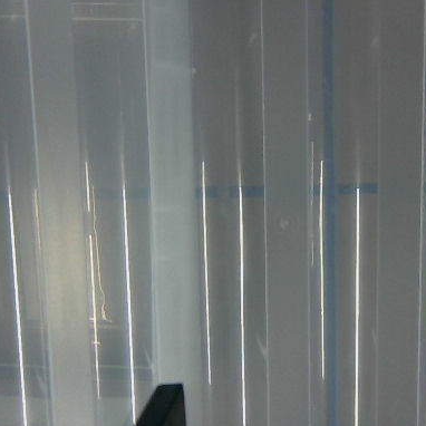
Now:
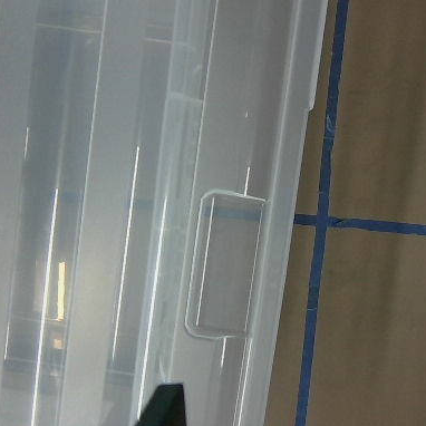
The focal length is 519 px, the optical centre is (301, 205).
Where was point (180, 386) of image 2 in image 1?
on the gripper
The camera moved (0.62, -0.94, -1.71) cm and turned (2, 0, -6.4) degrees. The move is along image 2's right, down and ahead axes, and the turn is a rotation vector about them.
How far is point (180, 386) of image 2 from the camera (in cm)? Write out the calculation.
Same point in image 1: it moves with the camera, so can't triangulate
Depth by eye ~ 14.4 cm
